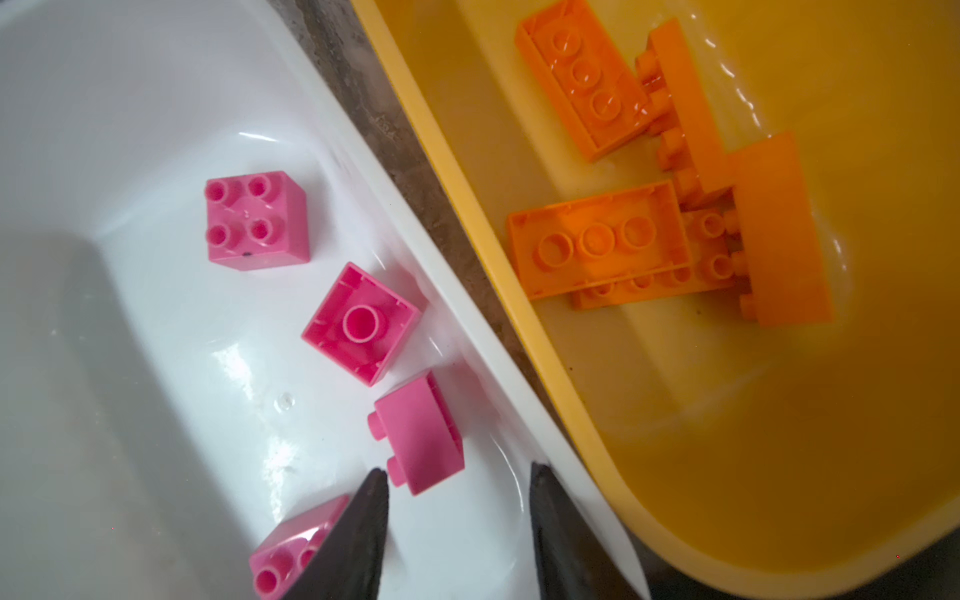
Operator: If the gripper moves left in the camera's view, relative to the pink studded plastic brick at (258, 236) is it heading away from it or toward it?
Robot: toward it
Operator: After spinning the image half a turn, is the pink lego at (281, 557) on the left-hand side?
Robot: no
Operator: Would turning the camera right reduce the error in centring the pink studded plastic brick at (258, 236)?
Robot: no
